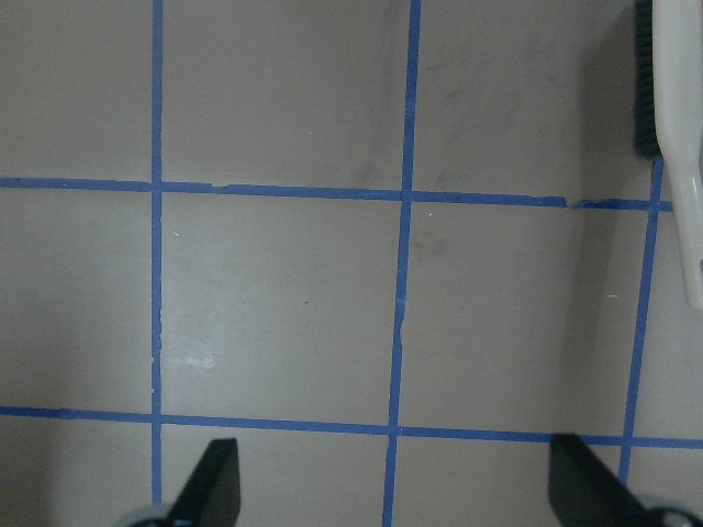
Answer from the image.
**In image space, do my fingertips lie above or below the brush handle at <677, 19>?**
Below

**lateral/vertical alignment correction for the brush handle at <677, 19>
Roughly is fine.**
Right 10 inches; up 9 inches

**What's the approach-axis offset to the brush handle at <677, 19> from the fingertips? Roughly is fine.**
11 inches

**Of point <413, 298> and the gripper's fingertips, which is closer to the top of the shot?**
Point <413, 298>

